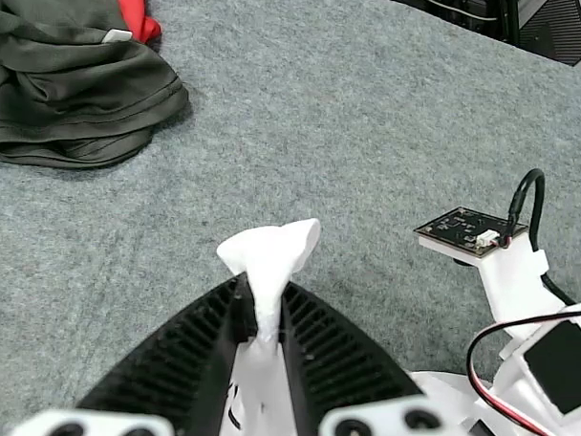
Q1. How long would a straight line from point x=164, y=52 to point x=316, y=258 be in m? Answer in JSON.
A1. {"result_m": 0.210}

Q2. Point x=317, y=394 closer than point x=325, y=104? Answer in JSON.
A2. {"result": true}

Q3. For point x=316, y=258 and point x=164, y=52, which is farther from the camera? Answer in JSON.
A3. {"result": "point x=164, y=52"}

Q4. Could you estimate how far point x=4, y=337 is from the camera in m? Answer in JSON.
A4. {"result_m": 0.247}

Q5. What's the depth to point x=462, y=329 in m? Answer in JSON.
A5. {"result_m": 0.309}

